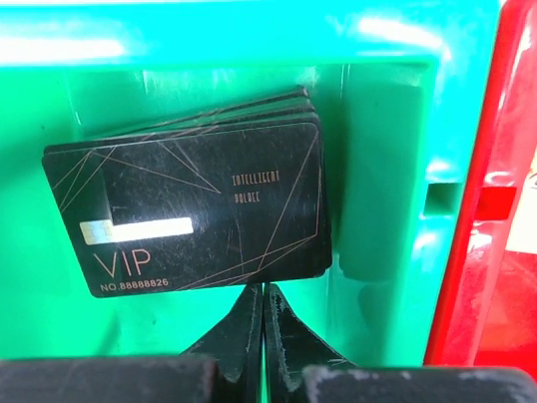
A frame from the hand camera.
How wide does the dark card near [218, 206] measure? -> 5.3 cm.
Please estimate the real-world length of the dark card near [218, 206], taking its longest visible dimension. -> 8.4 cm.
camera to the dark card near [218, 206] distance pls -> 12.3 cm.
